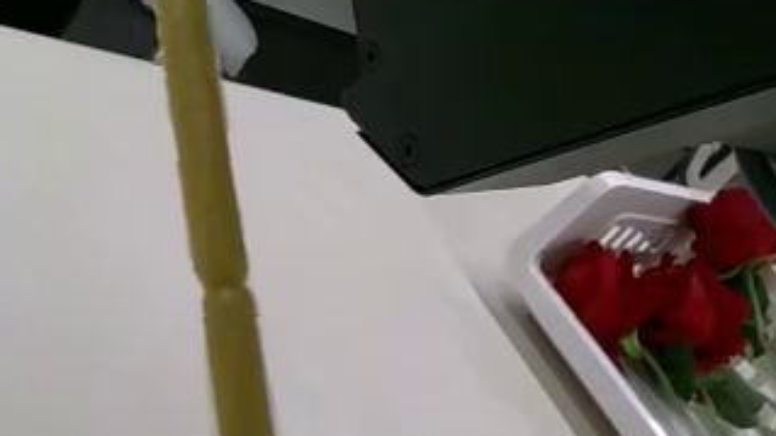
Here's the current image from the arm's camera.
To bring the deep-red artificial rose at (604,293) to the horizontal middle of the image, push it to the left.
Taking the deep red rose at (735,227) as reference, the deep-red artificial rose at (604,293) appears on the left side in the photo.
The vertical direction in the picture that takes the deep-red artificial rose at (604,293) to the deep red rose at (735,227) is up.
